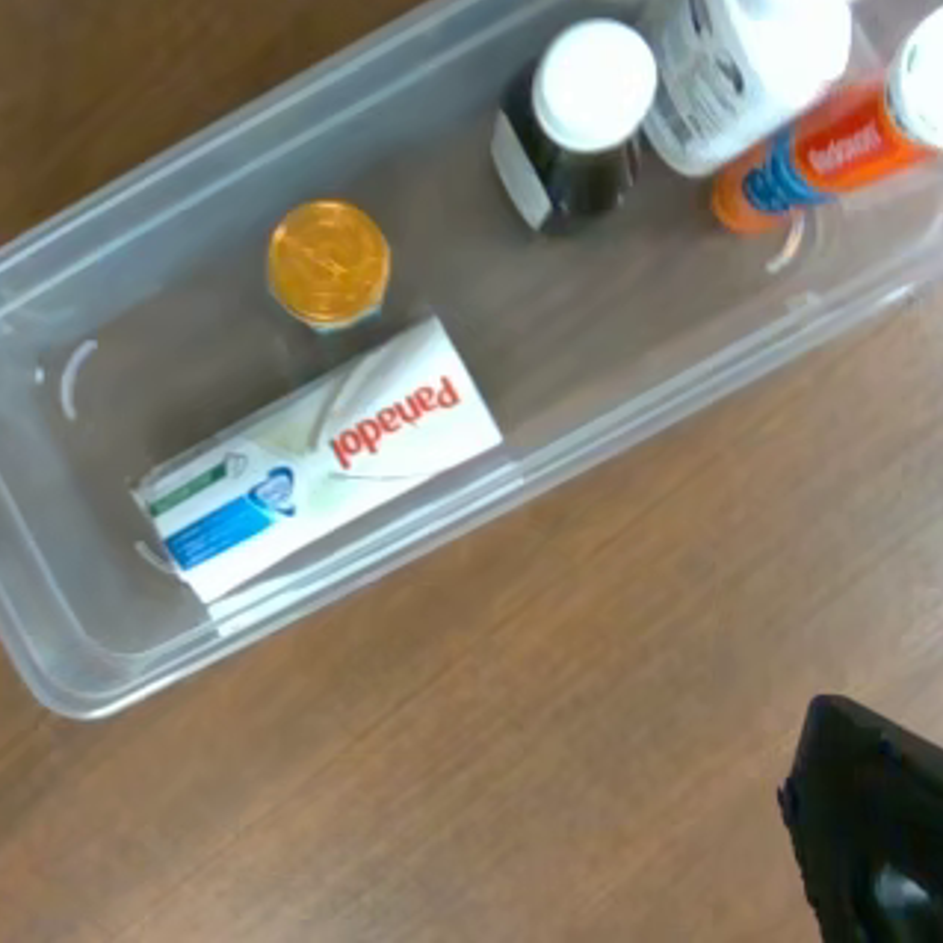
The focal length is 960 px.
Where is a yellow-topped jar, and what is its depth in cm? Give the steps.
Position in the image: (329, 258)
Edges: (328, 202), (328, 329)
Span in the image = 329 - 202 = 127 px
Physical span ≈ 4.1 cm
Distance = focal length × physical span / span in the image = 960 × 4.1 / 127 = 31.0 cm
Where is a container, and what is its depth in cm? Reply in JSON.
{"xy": [101, 341], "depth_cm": 37.2}
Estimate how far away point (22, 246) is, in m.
0.287
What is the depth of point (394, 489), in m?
0.334
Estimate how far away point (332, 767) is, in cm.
37.1
